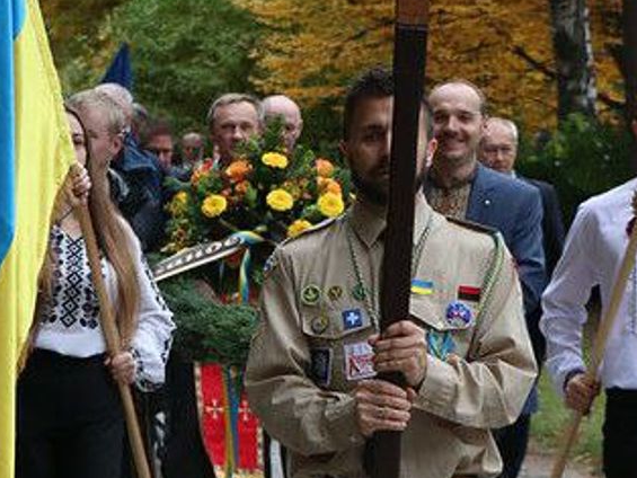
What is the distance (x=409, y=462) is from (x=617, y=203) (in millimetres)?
2524

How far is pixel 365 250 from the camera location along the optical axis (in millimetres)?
5354

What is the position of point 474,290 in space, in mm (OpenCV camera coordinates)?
(371, 122, 5361)

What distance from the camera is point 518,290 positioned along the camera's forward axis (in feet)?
17.9

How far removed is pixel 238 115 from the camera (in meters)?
10.7

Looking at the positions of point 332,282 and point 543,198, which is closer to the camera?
point 332,282

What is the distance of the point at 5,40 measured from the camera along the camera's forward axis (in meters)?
7.00

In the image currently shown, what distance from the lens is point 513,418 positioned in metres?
5.20

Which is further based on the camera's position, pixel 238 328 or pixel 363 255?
pixel 238 328

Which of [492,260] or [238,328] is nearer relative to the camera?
[492,260]

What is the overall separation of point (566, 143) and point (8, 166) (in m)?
18.9

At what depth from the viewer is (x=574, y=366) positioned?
24.1 feet

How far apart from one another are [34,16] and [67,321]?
99 cm

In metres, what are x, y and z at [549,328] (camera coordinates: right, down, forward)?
(0.78, 0.30, 7.56)

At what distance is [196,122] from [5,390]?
29489 millimetres

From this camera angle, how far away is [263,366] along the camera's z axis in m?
5.31

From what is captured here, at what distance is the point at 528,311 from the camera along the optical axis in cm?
1128

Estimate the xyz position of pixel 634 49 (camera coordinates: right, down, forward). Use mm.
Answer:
(3103, -1868, 22187)

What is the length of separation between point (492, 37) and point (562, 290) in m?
24.0

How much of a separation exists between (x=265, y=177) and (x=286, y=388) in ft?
14.6

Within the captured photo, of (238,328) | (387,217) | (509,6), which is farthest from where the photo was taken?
(509,6)

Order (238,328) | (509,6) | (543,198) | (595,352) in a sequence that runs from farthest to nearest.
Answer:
(509,6) > (543,198) > (238,328) > (595,352)

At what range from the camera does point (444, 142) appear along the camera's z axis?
9455mm
